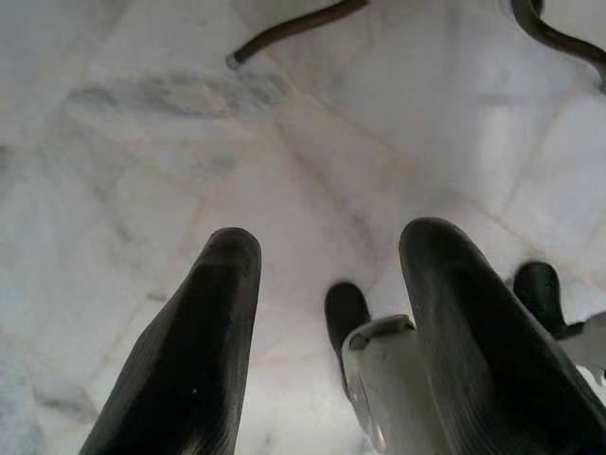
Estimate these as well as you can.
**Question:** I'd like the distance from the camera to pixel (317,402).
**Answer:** Close to 25.0 in.

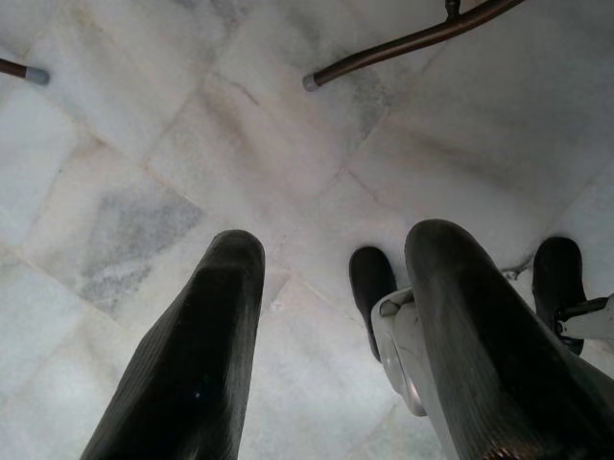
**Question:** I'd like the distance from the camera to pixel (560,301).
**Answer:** Close to 23.8 in.

